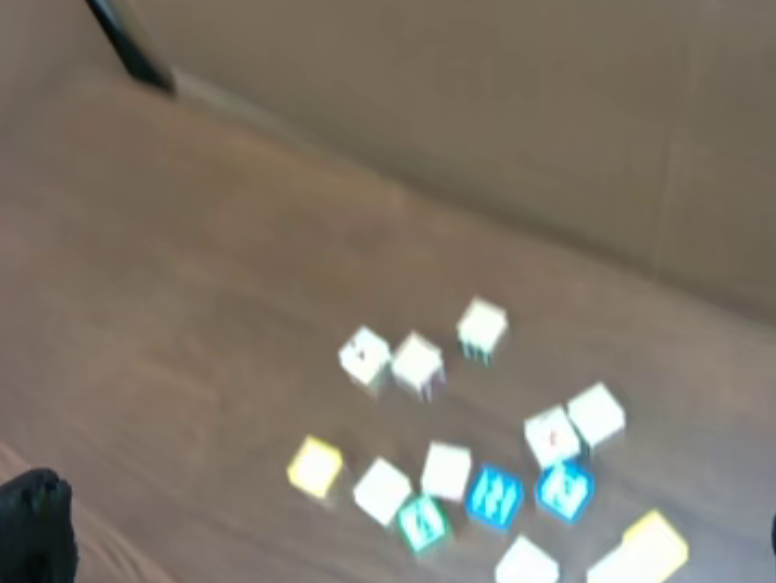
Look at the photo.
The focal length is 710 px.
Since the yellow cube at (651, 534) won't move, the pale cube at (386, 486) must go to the right in the image to meet it.
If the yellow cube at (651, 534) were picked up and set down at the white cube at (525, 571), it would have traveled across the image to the left.
